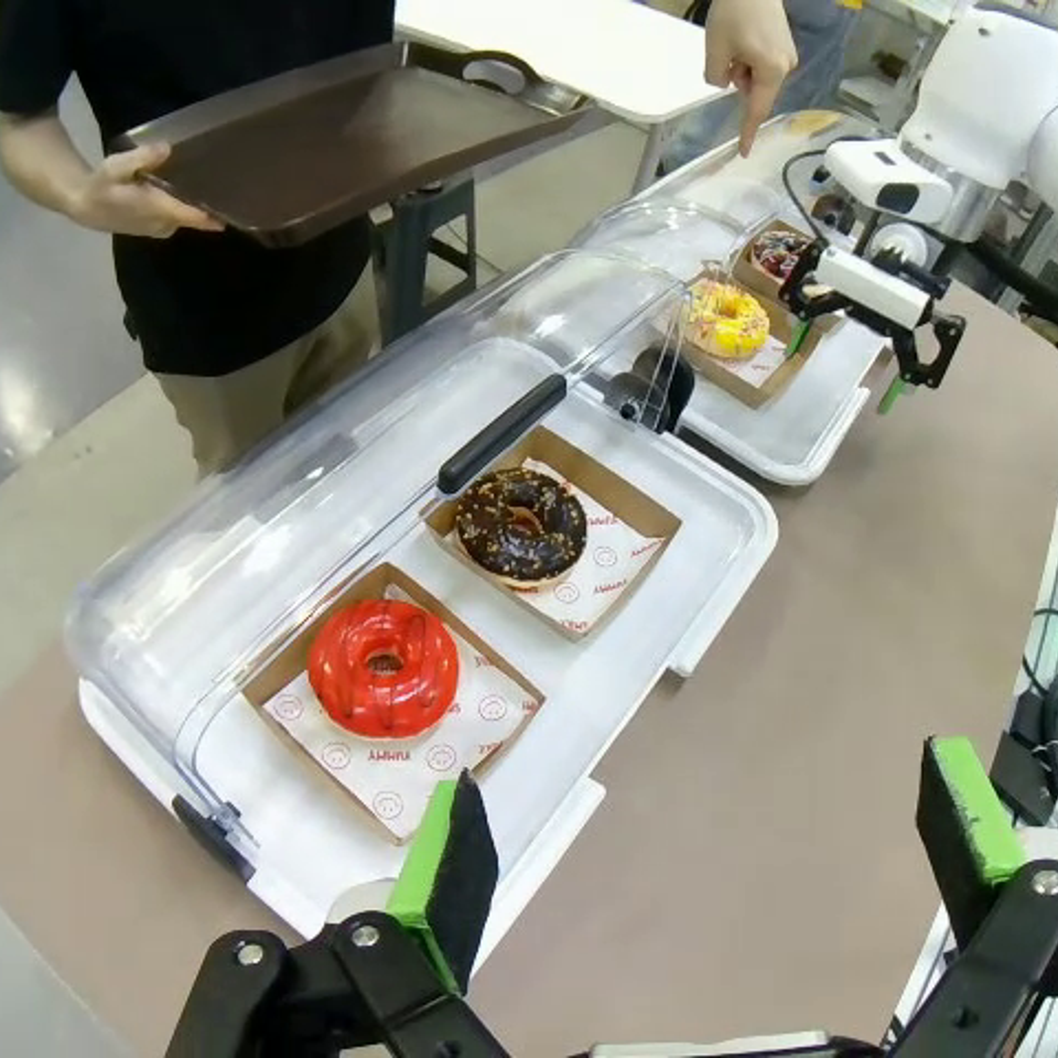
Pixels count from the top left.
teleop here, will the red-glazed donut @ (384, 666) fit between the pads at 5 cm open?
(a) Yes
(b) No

(b) No

